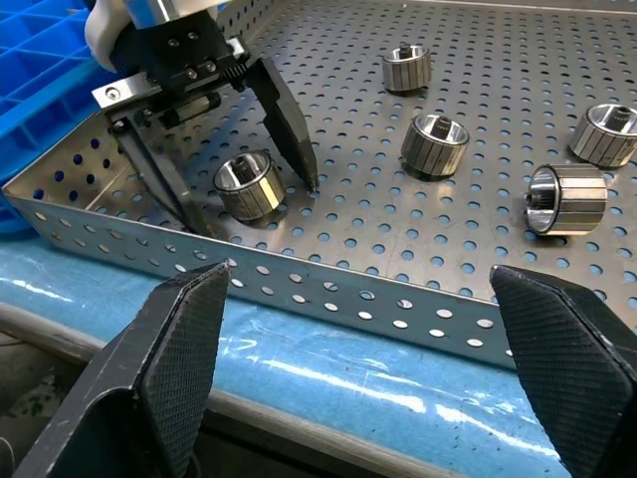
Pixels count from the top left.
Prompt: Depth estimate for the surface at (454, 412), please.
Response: 15.3 centimetres

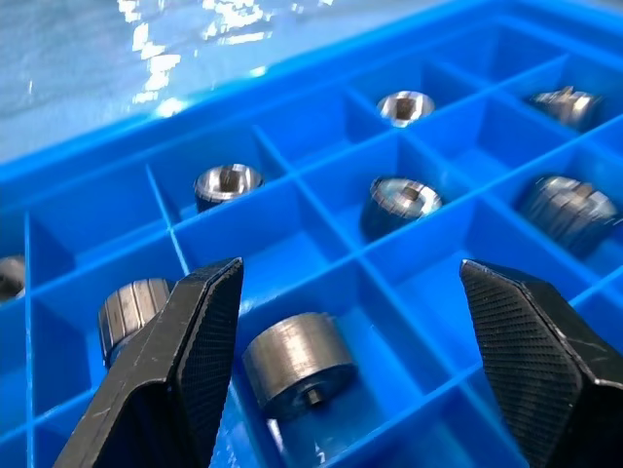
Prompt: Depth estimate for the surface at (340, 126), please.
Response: 20.7 centimetres

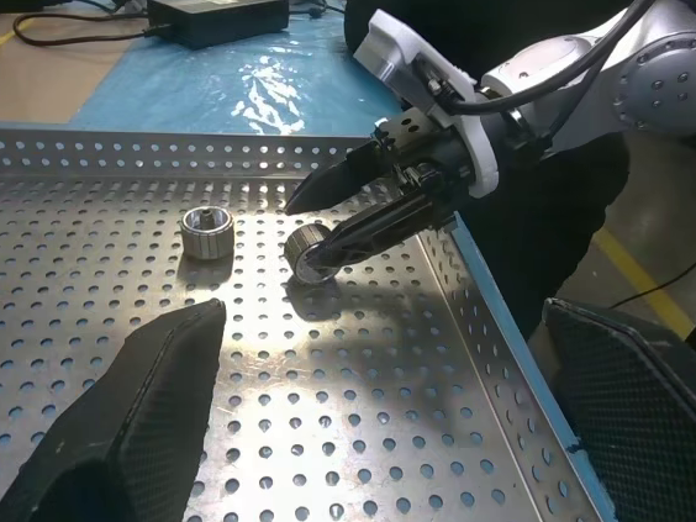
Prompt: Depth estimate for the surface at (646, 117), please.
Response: 26.8 centimetres

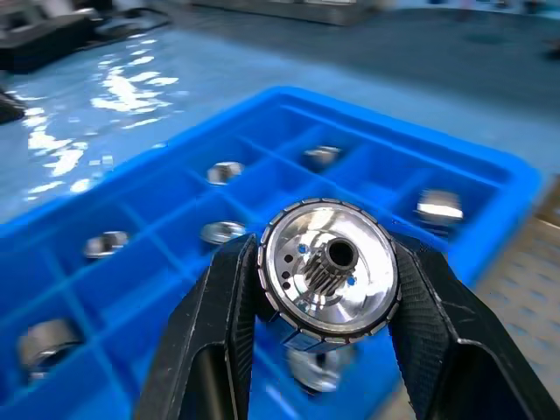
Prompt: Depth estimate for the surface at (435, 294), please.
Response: 6.7 centimetres

